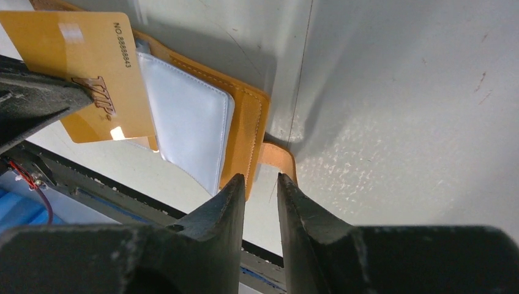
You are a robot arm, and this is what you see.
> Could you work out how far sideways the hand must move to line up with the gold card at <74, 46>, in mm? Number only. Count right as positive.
-95
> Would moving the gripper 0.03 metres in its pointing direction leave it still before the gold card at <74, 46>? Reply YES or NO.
YES
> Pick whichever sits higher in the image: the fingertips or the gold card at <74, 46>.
the gold card at <74, 46>
